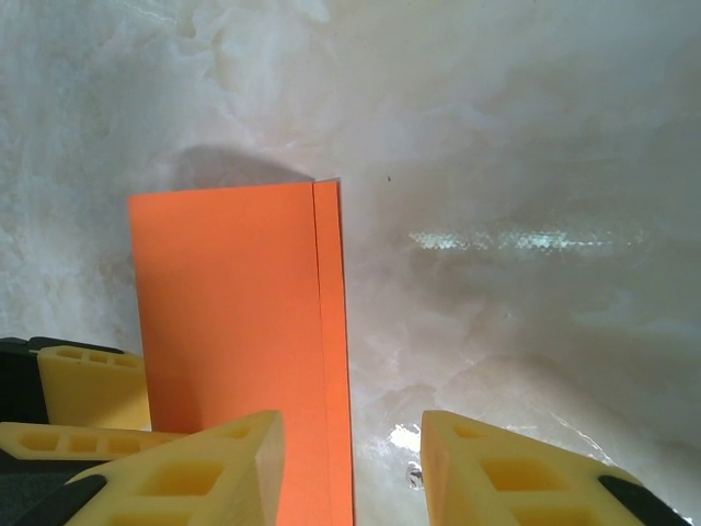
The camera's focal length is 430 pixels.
Can you tell how far the spot at pixel (538, 458) is from the camera? In centimetres, please. Digits only. 6.8
How far away does the spot at pixel (335, 481) sit from the point where this was shot? In centimetres, please. Digits only. 14.7
So how far away from us is the spot at pixel (673, 425) in this picture? In centimetres, please. Digits only. 8.8
Give me the range from the camera to the spot at pixel (433, 140). In centimetres, please. Digits only. 11.4
Distance from camera to the spot at pixel (79, 454) minus distance to the spot at pixel (627, 196): what is it? In centimetres, please. Digits only. 3.7
From where this photo was taken, how far away is the spot at pixel (617, 45)? In centimetres, please. Digits only. 8.7
distance the spot at pixel (433, 140) and the spot at pixel (335, 481)
In centimetres, please. Digits only. 11.5
